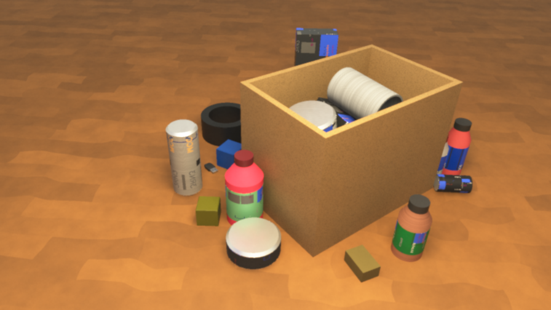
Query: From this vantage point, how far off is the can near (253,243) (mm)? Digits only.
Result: 667
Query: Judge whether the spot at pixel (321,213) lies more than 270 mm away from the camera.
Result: Yes
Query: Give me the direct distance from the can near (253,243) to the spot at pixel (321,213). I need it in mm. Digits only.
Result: 112
